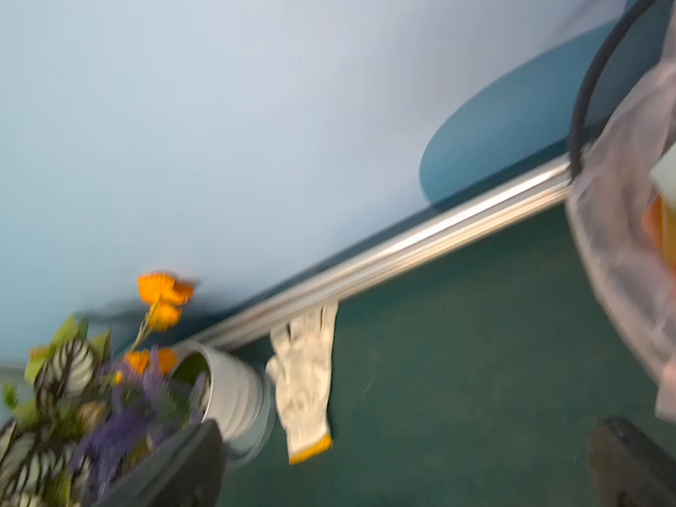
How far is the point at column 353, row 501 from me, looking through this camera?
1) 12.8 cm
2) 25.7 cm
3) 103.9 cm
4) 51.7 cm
4
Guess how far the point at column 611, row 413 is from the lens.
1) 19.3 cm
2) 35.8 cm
2
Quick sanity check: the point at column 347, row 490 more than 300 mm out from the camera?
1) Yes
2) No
1
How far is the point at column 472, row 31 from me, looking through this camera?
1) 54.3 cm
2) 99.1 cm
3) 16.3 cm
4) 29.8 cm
4
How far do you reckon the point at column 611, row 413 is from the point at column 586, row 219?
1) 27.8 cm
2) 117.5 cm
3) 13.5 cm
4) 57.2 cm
1
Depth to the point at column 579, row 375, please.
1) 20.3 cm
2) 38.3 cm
2
